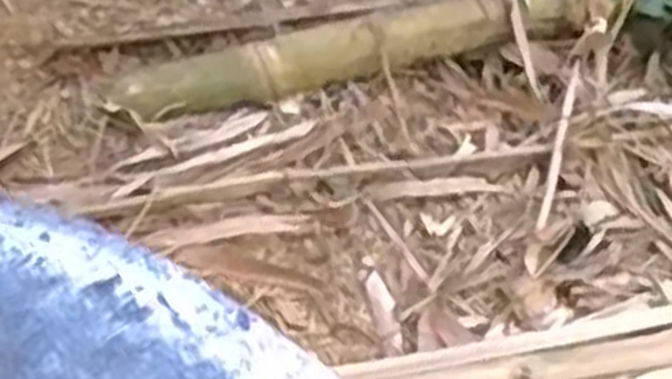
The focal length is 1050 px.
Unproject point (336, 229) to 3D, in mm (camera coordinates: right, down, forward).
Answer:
(0, 40, 1042)

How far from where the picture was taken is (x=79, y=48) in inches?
41.98

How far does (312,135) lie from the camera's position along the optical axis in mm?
1102

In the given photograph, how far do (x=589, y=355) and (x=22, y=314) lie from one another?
34.25 inches

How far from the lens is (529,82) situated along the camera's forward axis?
1.17 m

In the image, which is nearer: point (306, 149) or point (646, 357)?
point (646, 357)

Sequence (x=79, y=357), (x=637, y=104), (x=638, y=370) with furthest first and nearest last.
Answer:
(x=637, y=104), (x=638, y=370), (x=79, y=357)

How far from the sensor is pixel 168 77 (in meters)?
1.09

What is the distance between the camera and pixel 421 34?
1.15 meters

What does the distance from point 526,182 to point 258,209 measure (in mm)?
285

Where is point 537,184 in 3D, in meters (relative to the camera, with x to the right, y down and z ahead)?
(0.211, -0.005, 1.098)

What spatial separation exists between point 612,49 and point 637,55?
0.04 m

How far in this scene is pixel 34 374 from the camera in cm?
11.6

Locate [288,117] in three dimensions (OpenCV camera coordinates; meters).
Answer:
(-0.051, -0.076, 1.114)

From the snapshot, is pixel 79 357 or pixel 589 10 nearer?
pixel 79 357

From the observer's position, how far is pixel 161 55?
1105 mm

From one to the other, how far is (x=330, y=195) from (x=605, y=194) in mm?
288

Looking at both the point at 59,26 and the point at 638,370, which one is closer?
the point at 638,370

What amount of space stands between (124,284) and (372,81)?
1.03m

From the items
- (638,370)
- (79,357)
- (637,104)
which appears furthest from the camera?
(637,104)

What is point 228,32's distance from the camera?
1126 mm

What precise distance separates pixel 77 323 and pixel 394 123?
101.0 centimetres

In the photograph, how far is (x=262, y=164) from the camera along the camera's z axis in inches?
42.19
